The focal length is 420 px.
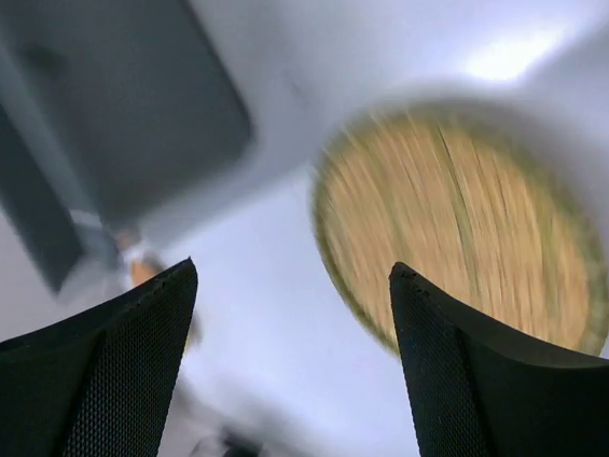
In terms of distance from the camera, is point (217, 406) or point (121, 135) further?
point (217, 406)

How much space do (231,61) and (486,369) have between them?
28.0 centimetres

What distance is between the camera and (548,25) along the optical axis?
0.148 m

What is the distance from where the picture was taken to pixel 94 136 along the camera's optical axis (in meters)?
0.226

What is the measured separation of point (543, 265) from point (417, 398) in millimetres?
109

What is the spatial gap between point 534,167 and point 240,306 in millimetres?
408

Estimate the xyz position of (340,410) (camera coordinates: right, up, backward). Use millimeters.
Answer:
(38, -194, -458)

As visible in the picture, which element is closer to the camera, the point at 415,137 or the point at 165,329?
the point at 165,329

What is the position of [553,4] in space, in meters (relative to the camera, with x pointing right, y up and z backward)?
(0.088, 0.079, -0.144)

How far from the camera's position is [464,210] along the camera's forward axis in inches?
7.97

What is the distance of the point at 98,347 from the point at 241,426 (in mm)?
865

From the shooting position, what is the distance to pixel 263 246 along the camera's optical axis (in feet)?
1.307

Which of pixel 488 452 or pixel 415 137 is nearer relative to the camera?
pixel 488 452

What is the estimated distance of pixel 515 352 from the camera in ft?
0.233

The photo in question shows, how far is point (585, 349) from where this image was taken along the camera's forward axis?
189 millimetres

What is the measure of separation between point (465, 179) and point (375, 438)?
33.0cm

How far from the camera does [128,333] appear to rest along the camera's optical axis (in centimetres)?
9.5

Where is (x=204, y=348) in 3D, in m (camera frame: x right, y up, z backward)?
(-0.180, -0.215, -0.768)

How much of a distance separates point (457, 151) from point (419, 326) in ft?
0.349

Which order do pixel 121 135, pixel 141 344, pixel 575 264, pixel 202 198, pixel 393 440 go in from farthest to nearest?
pixel 202 198 → pixel 393 440 → pixel 121 135 → pixel 575 264 → pixel 141 344

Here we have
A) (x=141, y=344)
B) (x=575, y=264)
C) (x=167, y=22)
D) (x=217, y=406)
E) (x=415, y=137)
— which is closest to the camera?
(x=141, y=344)

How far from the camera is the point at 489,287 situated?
0.213 metres

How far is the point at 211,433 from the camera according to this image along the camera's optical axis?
1.036 metres
